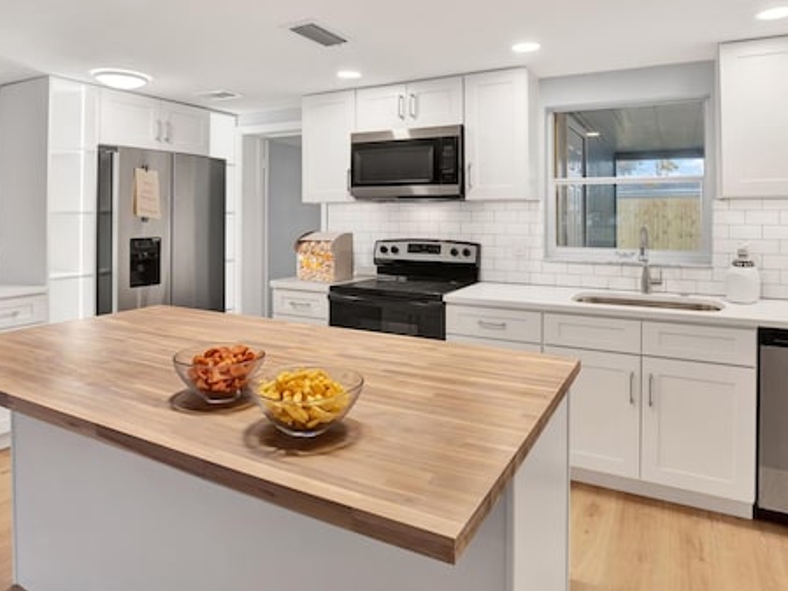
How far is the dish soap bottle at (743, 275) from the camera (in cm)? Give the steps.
Endpoints: (743, 246), (743, 304)
Physical size ≈ 29.2 cm
Size in pixels = 304 - 246 = 58 px
Focal length ≈ 560 px
Distance = focal length * physical size / size in pixels = 560 * 29.2 / 58 = 281.9 cm
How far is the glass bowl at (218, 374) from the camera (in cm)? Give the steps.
Endpoints: (173, 362), (264, 356)
Physical size ≈ 20.6 cm
Size in pixels = sqrt((264 - 173)^2 + (362 - 356)^2) = 91 px
Distance = focal length * physical size / size in pixels = 560 * 20.6 / 91 = 126.8 cm
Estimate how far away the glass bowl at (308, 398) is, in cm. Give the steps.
Endpoints: (252, 392), (361, 392)
Physical size ≈ 20.4 cm
Size in pixels = 361 - 252 = 109 px
Distance = focal length * physical size / size in pixels = 560 * 20.4 / 109 = 104.8 cm
